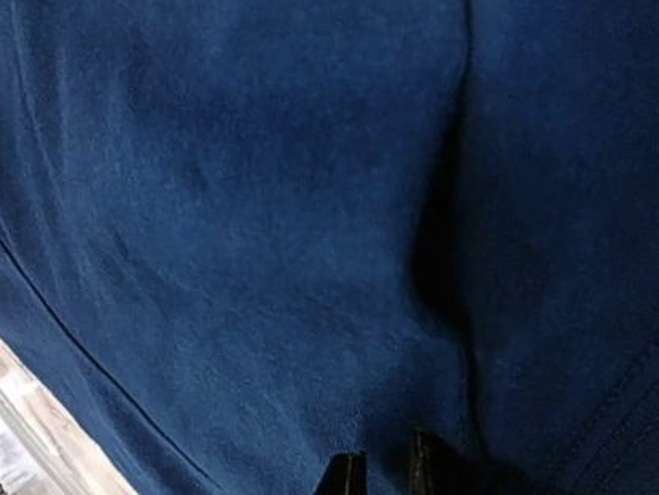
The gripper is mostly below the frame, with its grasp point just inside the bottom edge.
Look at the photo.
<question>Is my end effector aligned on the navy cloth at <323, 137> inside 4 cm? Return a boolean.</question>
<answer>false</answer>
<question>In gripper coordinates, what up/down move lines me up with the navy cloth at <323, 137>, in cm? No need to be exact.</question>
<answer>up: 6 cm</answer>
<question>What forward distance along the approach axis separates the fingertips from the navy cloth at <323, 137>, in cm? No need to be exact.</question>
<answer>1 cm</answer>
